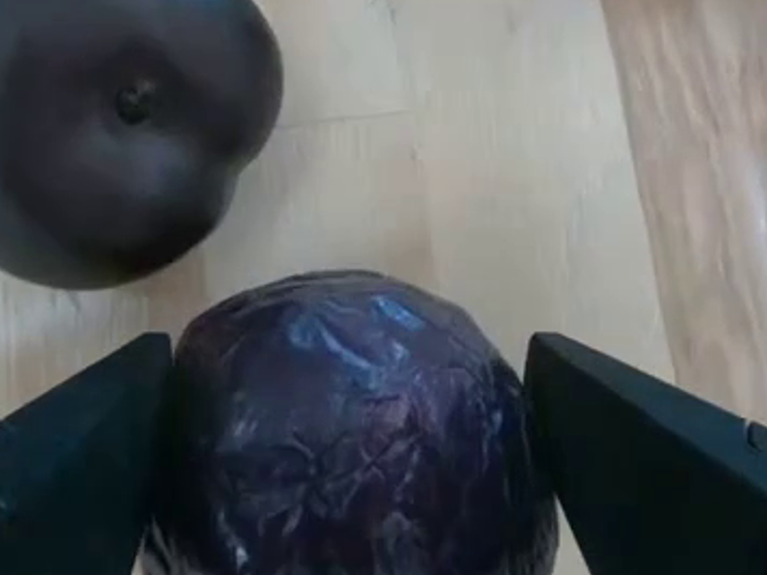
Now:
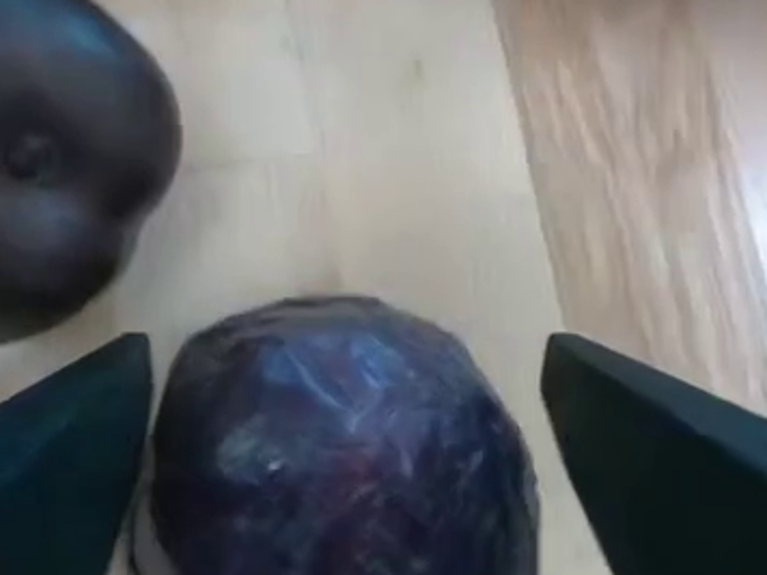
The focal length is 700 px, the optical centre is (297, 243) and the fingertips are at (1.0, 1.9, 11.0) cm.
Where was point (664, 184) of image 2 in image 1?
out of view
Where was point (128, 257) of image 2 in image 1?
[226, 206]
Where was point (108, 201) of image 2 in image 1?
[213, 147]
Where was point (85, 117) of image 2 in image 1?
[194, 61]
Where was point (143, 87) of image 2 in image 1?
[249, 31]
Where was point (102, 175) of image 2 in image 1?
[208, 120]
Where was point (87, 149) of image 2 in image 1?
[195, 94]
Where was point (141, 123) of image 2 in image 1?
[247, 68]
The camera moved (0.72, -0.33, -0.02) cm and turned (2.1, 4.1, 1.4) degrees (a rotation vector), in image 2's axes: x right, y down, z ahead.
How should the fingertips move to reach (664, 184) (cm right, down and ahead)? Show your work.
In image 1: out of view, so can't triangulate
Depth by eye ≈ 14.4 cm
Right of the camera = (x − centre x) × depth ÷ focal length = (664 − 297) × 14.4 ÷ 700 = 7.5 cm
Down from the camera = (y − centre y) × depth ÷ focal length = (184 − 243) × 14.4 ÷ 700 = -1.2 cm
From the fingertips = (right, down, depth) − fingertips = (7.5, -1.2, 14.4) − (1.0, 1.9, 11.0) = (6.5, -3.1, 3.4) cm
Between the fingers? no
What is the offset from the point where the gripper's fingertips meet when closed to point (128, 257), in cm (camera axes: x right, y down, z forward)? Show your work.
In image 1: (226, 206)
Lens distortion: small
Without the rotation = (226, 206) rotated by (-2.1, -4.1, -1.4) degrees = (174, 234)
Shift in x = 174 − 128 = 46 px
Pixels from centre = 174 − 297 = -123 px
Depth = (focal length × move right − pixels from centre × move ahead) ÷ shift = (700 × 0.72 − (-123) × (-0.02)) ÷ 46 = (504 − 2.46) ÷ 46 = 501.54 ÷ 46 = 10.9 cm
Right of the camera = (x − centre x) × depth ÷ focal length = (128 − 297) × 10.9 ÷ 700 = -2.6 cm
Down from the camera = (y − centre y) × depth ÷ focal length = (257 − 243) × 10.9 ÷ 700 = 0.2 cm
From the fingertips = (right, down, depth) − fingertips = (-2.6, 0.2, 10.9) − (1.0, 1.9, 11.0) = (-3.6, -1.7, -0.1) cm
Between the fingers? maybe
